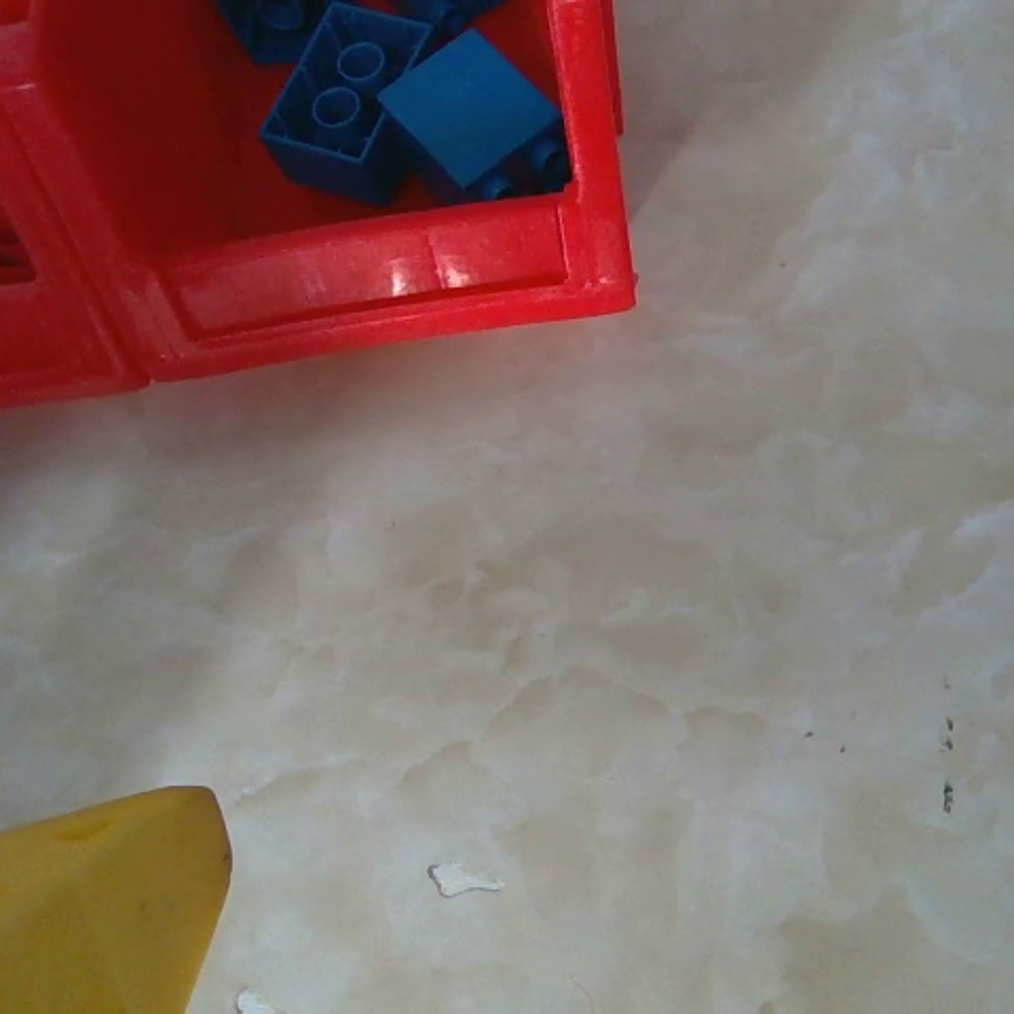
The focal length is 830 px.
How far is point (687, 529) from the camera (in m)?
0.210
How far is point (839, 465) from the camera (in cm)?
21.1
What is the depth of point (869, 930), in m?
0.182
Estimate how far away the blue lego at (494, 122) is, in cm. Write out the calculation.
True size ~ 3.8 cm
Edge pixels: (419, 174), (539, 92)
Apparent size = sqrt((539 - 419)**2 + (174 - 92)**2) = 145 px
Depth = focal length * true size / apparent size = 830 * 3.8 / 145 = 21.8 cm
